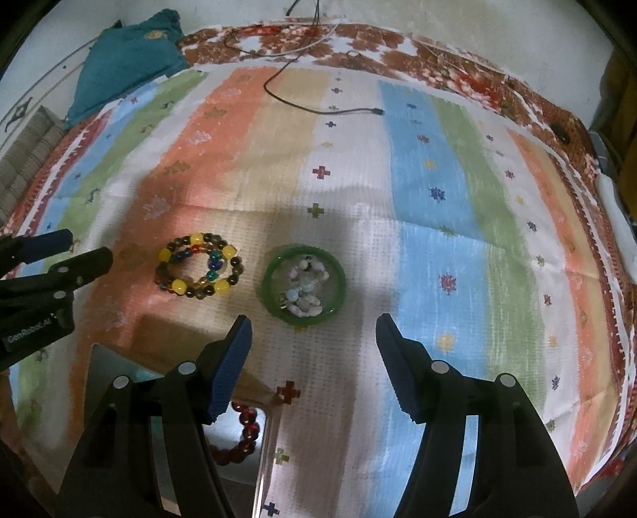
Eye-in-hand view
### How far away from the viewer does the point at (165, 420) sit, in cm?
It's roughly 4.9 centimeters from the lens.

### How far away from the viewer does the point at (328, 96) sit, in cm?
It's roughly 35.5 centimeters from the lens.

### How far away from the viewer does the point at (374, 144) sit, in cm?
It's roughly 30.0 centimeters from the lens.

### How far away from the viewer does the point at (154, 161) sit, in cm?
It's roughly 26.9 centimeters from the lens.

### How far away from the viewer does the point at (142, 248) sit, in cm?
It's roughly 21.5 centimeters from the lens.

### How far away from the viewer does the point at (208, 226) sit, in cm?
It's roughly 23.5 centimeters from the lens.

